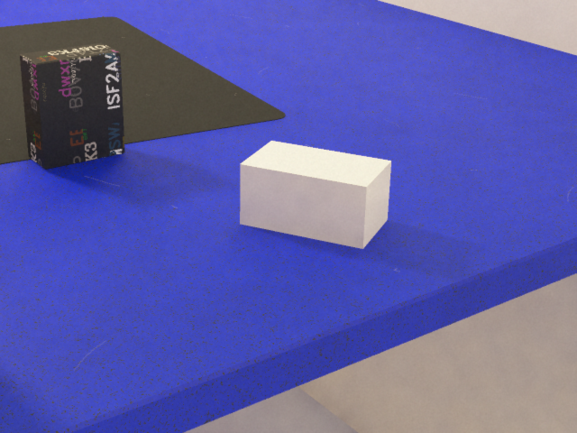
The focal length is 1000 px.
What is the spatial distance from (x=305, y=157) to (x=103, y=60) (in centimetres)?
18.7

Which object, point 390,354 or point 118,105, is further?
point 390,354

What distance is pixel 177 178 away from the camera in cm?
75.2

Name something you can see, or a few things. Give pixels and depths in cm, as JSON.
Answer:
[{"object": "box", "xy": [73, 105], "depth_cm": 75.2}]

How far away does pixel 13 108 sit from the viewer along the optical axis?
0.89 metres

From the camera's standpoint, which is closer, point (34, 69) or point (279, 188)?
point (279, 188)

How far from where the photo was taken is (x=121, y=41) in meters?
1.11

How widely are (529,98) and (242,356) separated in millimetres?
532

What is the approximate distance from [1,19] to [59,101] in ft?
1.67

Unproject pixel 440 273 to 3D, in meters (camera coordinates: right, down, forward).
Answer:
(0.094, 0.035, 0.619)

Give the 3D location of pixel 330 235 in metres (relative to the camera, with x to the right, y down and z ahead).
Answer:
(0.027, 0.013, 0.654)

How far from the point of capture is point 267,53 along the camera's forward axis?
3.554ft

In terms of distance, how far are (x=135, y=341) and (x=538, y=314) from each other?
80.8cm

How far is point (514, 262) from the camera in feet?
2.09

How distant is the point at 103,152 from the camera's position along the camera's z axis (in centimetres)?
78.1

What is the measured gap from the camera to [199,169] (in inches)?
30.29

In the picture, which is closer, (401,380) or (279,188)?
(279,188)

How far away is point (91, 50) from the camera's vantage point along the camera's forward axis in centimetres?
76.2
